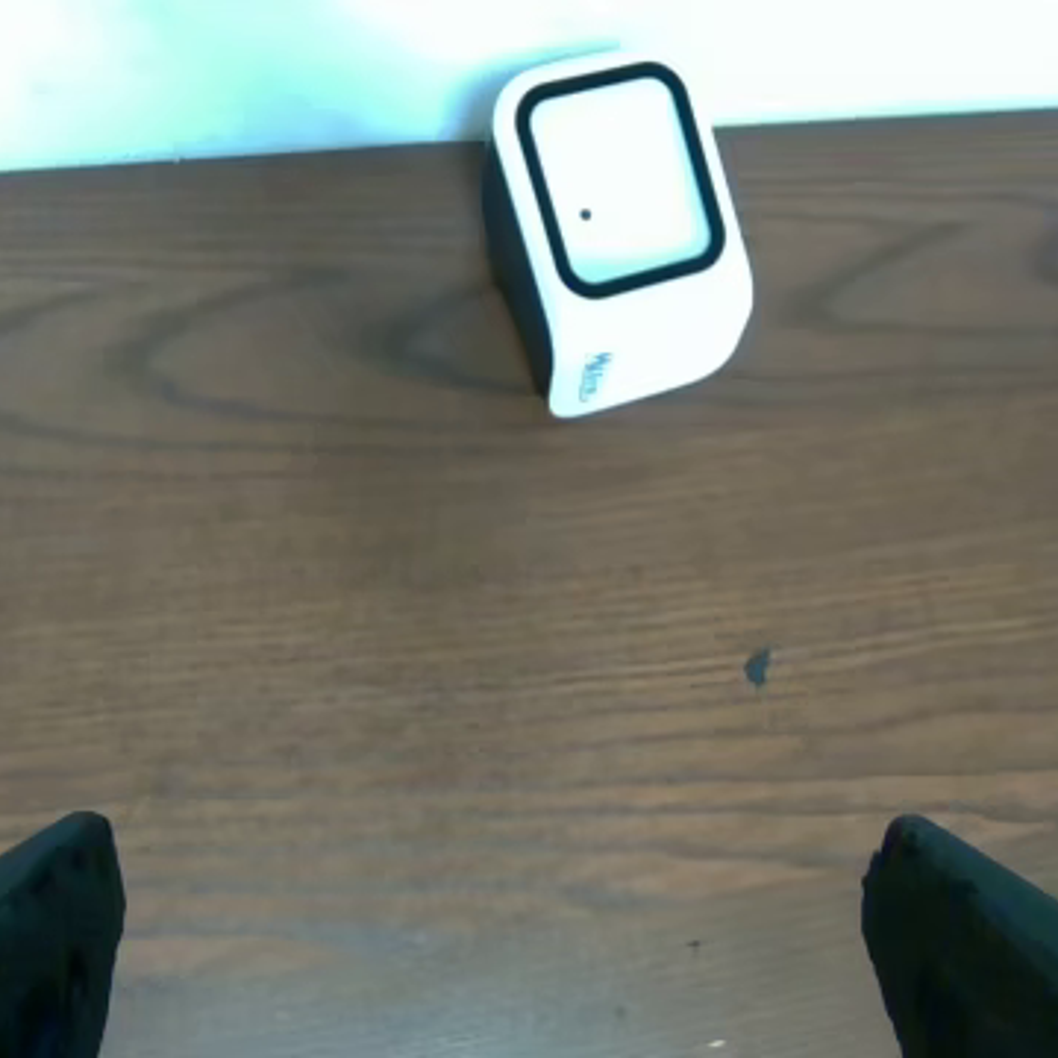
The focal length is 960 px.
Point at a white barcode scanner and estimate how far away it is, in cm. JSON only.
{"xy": [612, 224], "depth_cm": 37.1}
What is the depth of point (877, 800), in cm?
38.8
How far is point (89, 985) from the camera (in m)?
0.095
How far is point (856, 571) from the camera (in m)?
0.417
